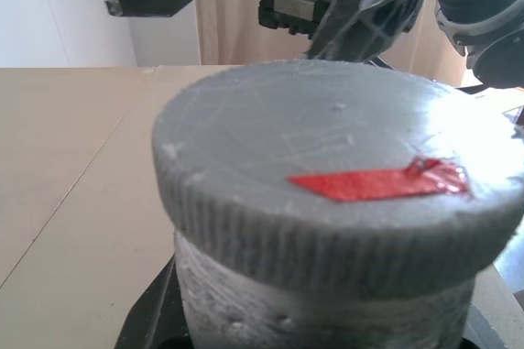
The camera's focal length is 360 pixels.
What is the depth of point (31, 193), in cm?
33.1
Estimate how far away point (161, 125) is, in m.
0.063
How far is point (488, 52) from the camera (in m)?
0.266
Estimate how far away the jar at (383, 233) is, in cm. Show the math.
Real size ≈ 5.1 cm
Edge pixels: (166, 212), (505, 246)
Apparent size = sqrt((505 - 166)^2 + (246 - 212)^2) = 341 px
Depth = focal length * real size / apparent size = 360 * 5.1 / 341 = 5.4 cm
